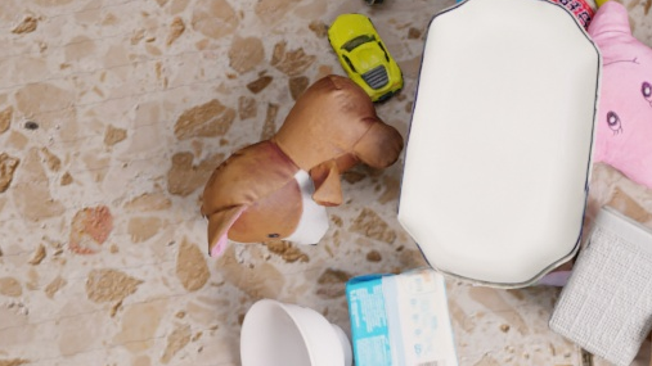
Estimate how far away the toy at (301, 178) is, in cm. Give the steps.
Opposite edges: (209, 255), (375, 110)
Real span ≈ 20.3 cm
Span in the image = √((375 − 209)² + (255 − 110)²) = 220 px
Focal length ≈ 1180 px
Distance = focal length × real span / span in the image = 1180 × 20.3 / 220 = 108.9 cm
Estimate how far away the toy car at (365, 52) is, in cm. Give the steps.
Opposite edges: (338, 15), (389, 97)
Real span ≈ 9.6 cm
Span in the image = √((389 − 338)² + (97 − 15)²) = 97 px
Distance = focal length × real span / span in the image = 1180 × 9.6 / 97 = 116.8 cm
